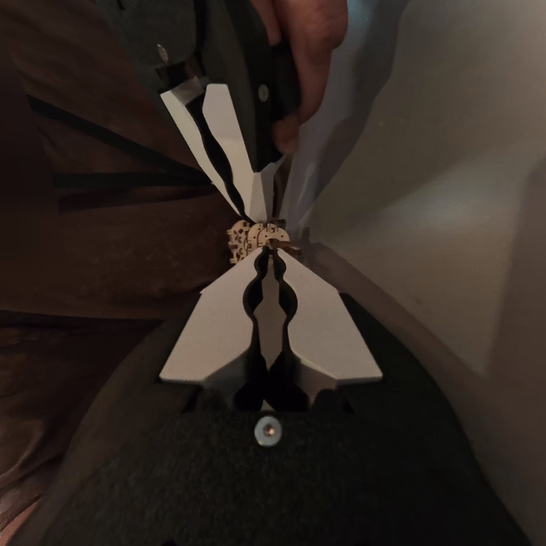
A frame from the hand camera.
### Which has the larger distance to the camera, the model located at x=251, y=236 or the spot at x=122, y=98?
the spot at x=122, y=98

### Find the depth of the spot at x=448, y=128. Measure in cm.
9.2 cm

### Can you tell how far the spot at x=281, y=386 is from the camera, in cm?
17.3 cm

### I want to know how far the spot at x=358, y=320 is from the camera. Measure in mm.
82 mm

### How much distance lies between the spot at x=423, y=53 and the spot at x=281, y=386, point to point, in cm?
21.1 cm

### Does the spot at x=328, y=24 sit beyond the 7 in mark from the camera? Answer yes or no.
no

